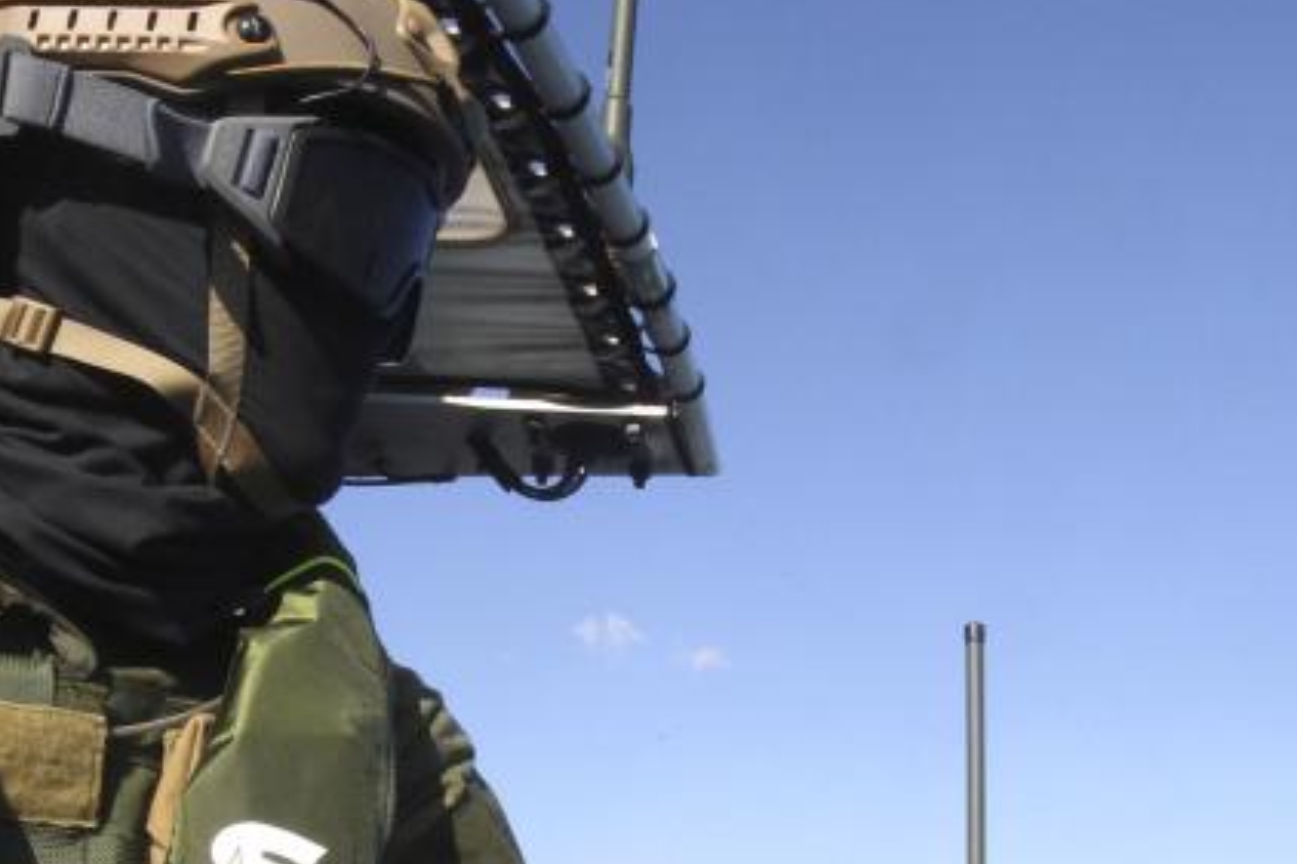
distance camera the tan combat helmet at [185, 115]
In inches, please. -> approximately 45.1 in
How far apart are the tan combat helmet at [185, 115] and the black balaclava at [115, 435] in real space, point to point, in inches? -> approximately 5.8 in
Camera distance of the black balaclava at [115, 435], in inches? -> approximately 44.5 in
